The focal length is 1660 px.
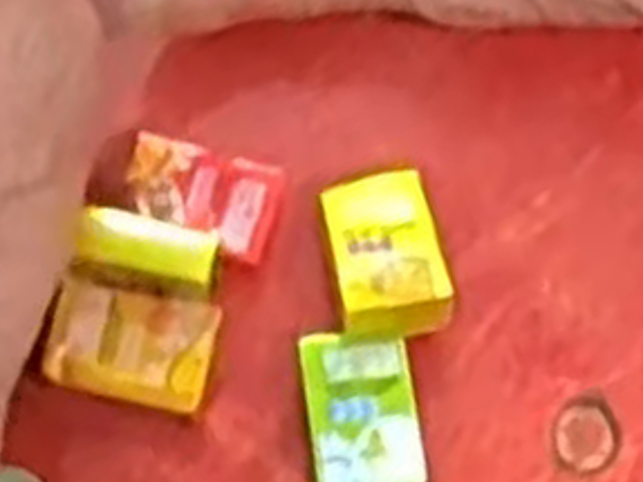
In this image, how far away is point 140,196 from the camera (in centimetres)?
26.2

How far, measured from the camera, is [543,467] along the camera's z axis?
0.855ft

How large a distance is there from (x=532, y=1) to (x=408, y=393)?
0.213 feet

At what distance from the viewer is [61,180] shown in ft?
0.730

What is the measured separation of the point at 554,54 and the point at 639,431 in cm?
6.5

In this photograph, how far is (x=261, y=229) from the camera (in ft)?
0.860

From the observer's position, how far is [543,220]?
27.3cm

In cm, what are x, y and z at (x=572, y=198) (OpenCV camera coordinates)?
(4.1, -0.7, 27.4)

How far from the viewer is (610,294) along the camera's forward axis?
27.0 cm

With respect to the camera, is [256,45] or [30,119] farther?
[256,45]

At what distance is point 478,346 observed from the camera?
0.872 feet

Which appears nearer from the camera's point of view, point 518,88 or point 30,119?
point 30,119

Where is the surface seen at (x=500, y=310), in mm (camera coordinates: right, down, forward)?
(29, 11, 268)

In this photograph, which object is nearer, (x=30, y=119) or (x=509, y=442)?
(x=30, y=119)

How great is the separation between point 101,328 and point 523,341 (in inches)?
2.64

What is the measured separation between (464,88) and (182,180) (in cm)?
5.1

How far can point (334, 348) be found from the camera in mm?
256

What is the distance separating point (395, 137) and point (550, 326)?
0.130ft

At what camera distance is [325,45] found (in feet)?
0.915

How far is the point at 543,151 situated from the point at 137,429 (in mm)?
81

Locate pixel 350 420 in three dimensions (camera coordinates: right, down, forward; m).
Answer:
(0.004, 0.027, 0.252)
